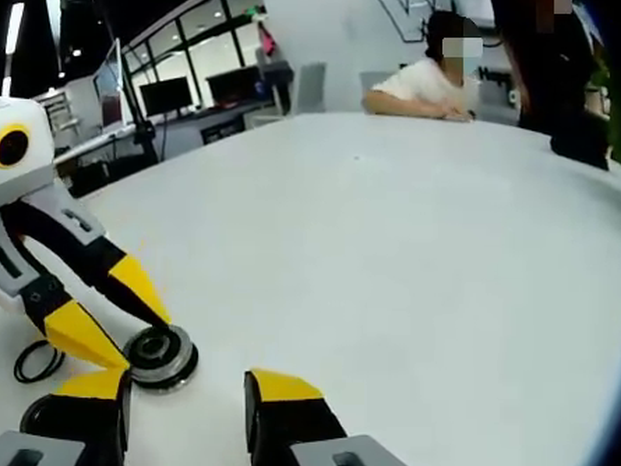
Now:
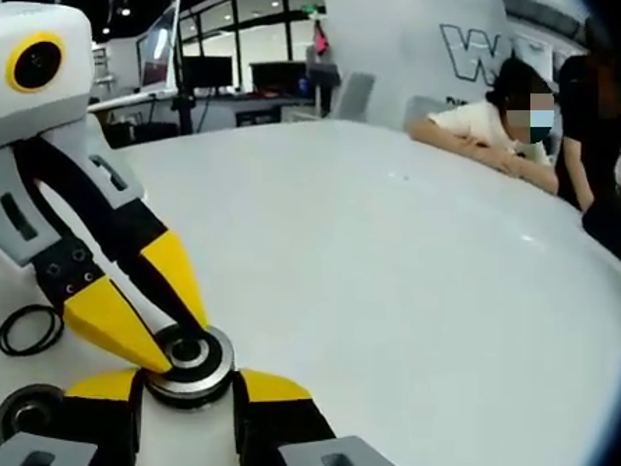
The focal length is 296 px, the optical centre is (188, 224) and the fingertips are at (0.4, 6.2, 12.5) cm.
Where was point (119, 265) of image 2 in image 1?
[96, 288]
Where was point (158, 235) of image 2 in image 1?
[119, 259]
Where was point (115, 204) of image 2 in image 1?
[85, 242]
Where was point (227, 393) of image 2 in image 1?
[194, 376]
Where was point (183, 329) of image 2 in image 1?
[155, 330]
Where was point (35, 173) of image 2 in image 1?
[20, 230]
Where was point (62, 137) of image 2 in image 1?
[37, 198]
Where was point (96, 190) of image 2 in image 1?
[70, 234]
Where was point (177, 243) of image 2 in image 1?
[137, 263]
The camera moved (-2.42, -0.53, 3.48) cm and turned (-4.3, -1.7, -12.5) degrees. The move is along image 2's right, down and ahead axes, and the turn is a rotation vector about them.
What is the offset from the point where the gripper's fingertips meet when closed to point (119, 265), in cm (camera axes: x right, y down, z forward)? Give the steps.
Match in image 1: (96, 288)
Lens distortion: too large to triangulate
Depth ≈ 14.2 cm
Right of the camera = (x - centre x) * depth / focal length = (119 - 188) * 14.2 / 296 = -3.3 cm
Down from the camera = (y - centre y) * depth / focal length = (265 - 224) * 14.2 / 296 = 2.0 cm
From the fingertips = (right, down, depth) - fingertips = (-3.3, 2.0, 14.2) - (0.4, 6.2, 12.5) = (-3.7, -4.2, 1.7) cm
Would the fingertips close on that exact spot? no
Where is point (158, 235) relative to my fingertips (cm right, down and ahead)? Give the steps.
Match in image 1: (119, 259)
Lens distortion: too large to triangulate
Depth ≈ 13.3 cm
Right of the camera = (x - centre x) * depth / focal length = (158 - 188) * 13.3 / 296 = -1.3 cm
Down from the camera = (y - centre y) * depth / focal length = (235 - 224) * 13.3 / 296 = 0.5 cm
From the fingertips = (right, down, depth) - fingertips = (-1.3, 0.5, 13.3) - (0.4, 6.2, 12.5) = (-1.7, -5.7, 0.8) cm
Would the fingertips close on that exact spot? no
